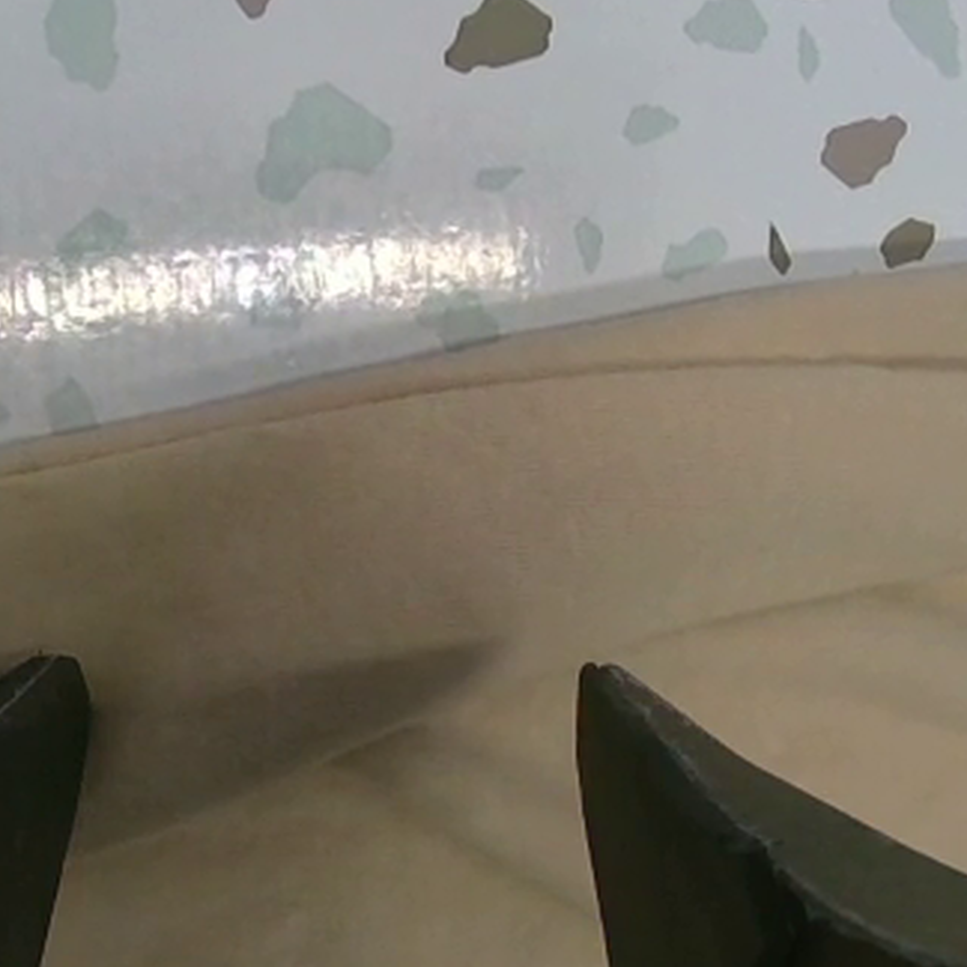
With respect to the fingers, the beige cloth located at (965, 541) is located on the right.
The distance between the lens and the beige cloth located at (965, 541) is 21.8 cm.
